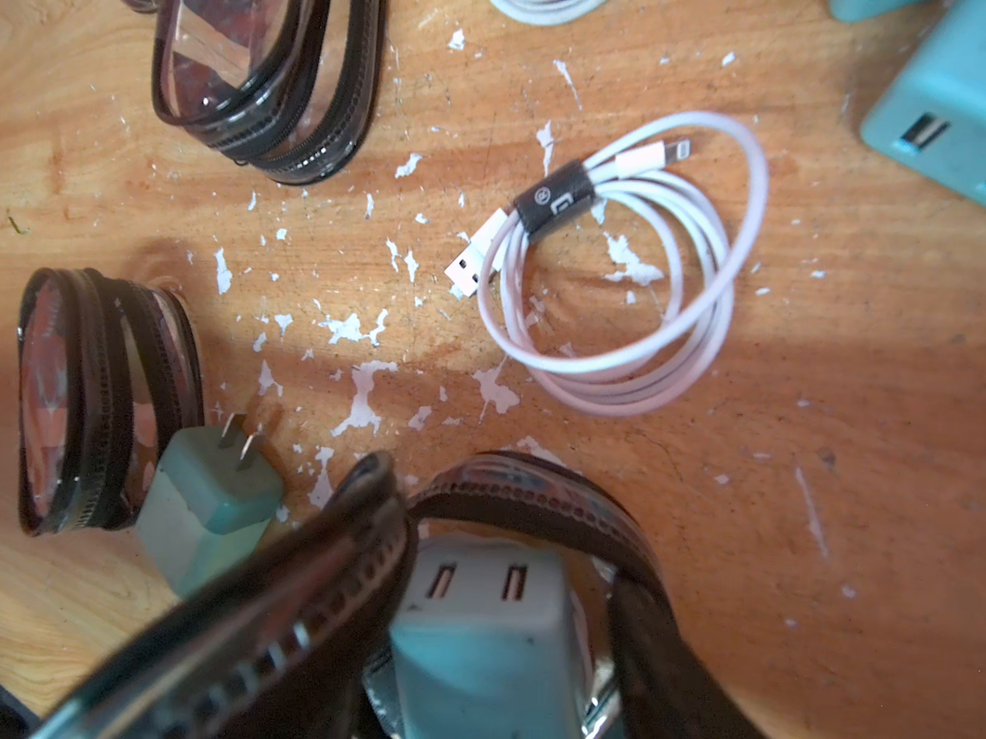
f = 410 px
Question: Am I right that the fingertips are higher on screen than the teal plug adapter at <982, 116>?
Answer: no

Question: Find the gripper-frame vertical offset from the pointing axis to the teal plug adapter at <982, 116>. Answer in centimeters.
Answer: up 9.1 cm

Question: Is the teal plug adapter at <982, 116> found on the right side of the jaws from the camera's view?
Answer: yes

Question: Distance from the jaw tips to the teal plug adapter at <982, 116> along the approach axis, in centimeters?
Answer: 2.8 cm

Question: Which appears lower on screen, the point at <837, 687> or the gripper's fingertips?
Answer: the point at <837, 687>

